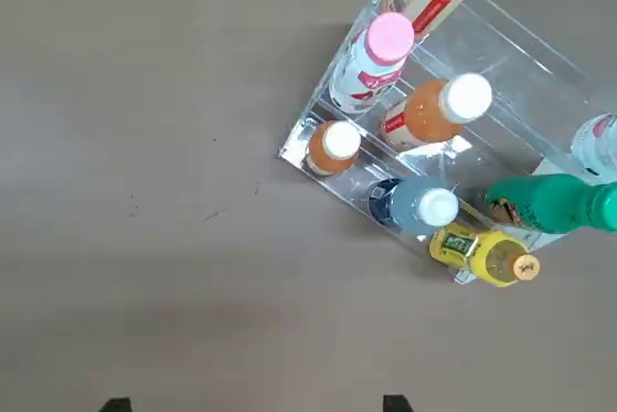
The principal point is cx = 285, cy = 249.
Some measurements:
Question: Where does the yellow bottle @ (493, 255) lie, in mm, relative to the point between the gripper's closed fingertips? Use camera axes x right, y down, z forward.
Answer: (251, -47, 338)

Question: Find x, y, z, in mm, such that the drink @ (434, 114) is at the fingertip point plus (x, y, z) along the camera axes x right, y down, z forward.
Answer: (146, -179, 235)

